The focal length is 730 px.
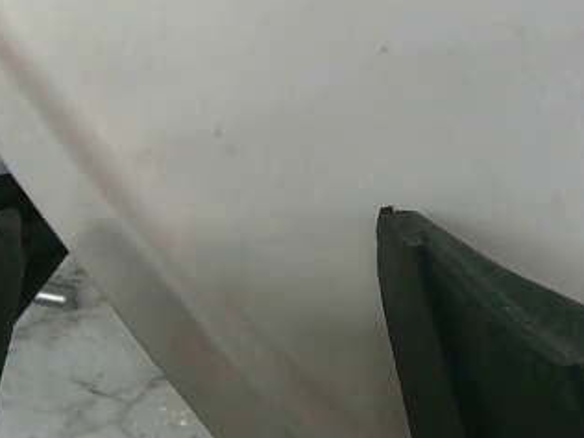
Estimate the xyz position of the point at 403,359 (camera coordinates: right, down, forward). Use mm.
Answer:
(20, 25, 138)

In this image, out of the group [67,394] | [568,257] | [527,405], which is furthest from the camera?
[67,394]

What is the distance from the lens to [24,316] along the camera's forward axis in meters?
0.443

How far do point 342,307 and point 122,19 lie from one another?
8.6cm

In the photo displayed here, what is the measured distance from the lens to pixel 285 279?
0.162m

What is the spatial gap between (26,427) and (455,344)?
0.397 metres

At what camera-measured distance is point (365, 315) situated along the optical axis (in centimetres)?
15.9

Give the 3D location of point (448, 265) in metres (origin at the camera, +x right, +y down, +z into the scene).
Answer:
(0.023, 0.007, 0.113)

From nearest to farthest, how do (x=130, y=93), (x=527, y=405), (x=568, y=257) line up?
(x=527, y=405), (x=568, y=257), (x=130, y=93)

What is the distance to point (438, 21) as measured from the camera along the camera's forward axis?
155 millimetres

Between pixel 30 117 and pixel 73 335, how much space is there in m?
0.292

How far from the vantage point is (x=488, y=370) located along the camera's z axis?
0.094 meters

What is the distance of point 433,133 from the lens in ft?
0.509

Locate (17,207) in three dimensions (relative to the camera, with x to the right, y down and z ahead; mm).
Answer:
(-83, -3, 215)

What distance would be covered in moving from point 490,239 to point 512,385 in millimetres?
70

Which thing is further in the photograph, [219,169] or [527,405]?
[219,169]

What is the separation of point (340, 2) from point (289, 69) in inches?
0.74

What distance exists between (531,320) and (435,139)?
7.0 centimetres

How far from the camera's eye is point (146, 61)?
170 mm

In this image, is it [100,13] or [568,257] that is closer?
[568,257]

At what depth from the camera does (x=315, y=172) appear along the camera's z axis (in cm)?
16.1

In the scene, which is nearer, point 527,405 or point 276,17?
point 527,405

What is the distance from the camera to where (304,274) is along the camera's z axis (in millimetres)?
162
